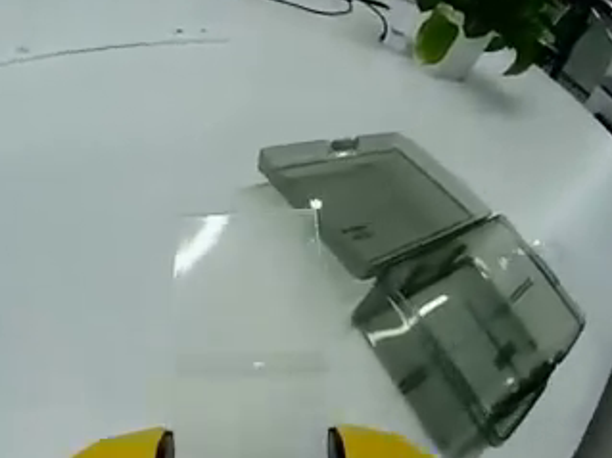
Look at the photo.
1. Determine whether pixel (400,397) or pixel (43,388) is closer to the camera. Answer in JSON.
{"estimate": "pixel (43,388)"}
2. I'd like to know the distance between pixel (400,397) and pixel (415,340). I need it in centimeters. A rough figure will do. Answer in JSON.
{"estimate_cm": 4}
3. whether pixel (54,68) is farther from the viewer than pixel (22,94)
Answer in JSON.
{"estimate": true}
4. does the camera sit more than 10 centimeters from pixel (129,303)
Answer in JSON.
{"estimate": true}
